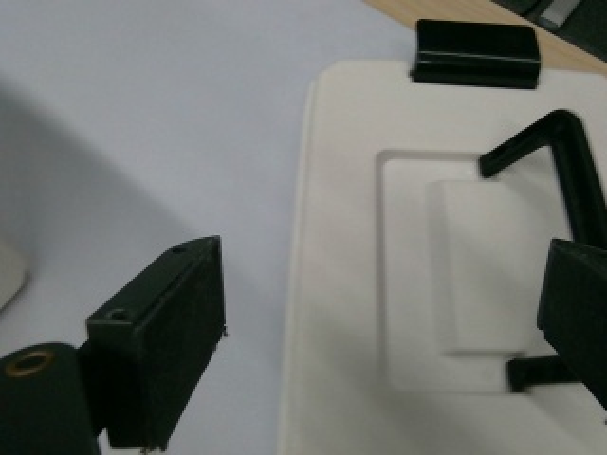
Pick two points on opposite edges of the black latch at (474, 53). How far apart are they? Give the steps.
Actual size ≈ 6.6 cm
Edges: (415, 50), (538, 58)
Size in pixels = √((538 − 415)² + (58 − 50)²) = 123 px
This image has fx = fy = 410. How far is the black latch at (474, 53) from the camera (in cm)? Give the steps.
Depth = focal length × actual size ÷ size in pixels = 410 × 6.6 ÷ 123 = 22.0 cm
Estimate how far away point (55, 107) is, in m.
0.234
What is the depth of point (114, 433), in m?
0.062
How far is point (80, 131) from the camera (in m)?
0.228
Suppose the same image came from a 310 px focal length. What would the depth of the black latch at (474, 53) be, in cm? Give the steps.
Depth = focal length × actual size ÷ size in pixels = 310 × 6.6 ÷ 123 = 16.6 cm
